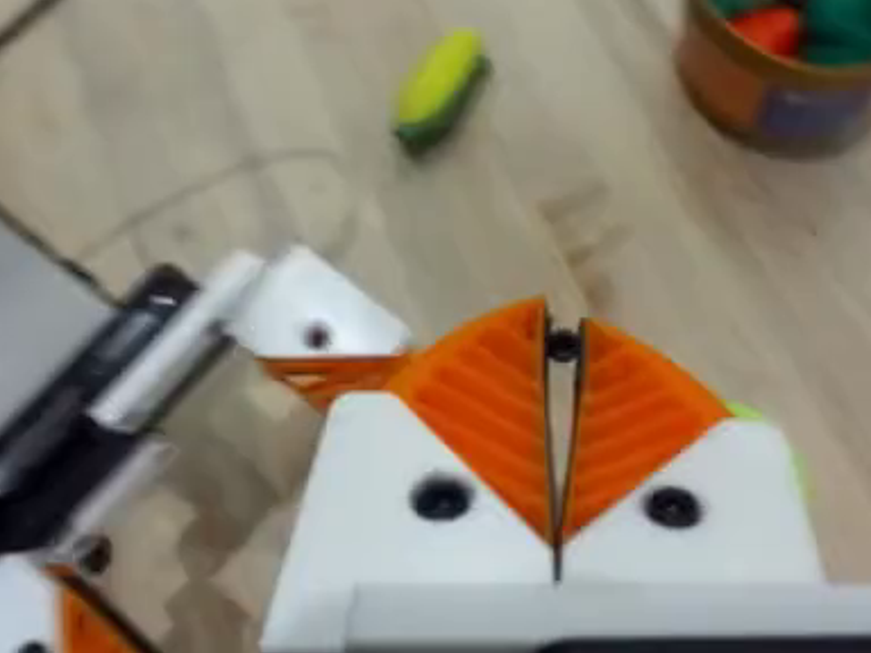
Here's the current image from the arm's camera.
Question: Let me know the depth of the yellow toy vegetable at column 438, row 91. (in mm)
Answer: 499 millimetres

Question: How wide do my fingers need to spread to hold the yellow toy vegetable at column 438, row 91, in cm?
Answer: 3.5 centimetres

